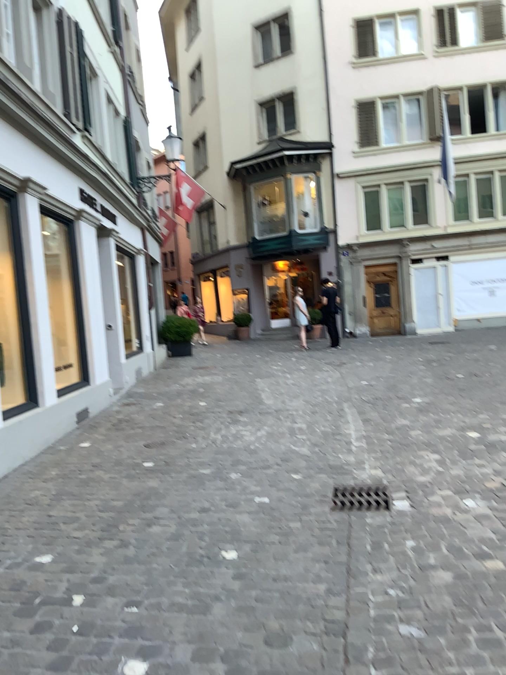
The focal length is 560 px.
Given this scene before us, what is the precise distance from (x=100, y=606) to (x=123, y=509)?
1239 mm

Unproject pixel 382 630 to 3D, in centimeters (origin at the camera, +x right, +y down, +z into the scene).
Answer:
(51, 116, 218)

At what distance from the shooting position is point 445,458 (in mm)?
4293

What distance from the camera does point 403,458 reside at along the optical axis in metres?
4.42

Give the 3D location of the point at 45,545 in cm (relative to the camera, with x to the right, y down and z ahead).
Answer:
(-117, 121, 316)

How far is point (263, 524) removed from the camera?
3.34 meters

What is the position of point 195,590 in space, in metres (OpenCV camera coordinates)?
(-0.26, 1.19, 2.57)

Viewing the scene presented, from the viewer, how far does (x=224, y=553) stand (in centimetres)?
295

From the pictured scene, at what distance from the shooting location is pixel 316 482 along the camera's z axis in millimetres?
4074

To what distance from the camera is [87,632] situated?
2279mm

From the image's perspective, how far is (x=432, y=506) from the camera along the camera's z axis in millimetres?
3426

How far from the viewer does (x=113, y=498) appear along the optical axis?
12.9 feet

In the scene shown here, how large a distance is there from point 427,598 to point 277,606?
64cm

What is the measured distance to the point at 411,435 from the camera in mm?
4977
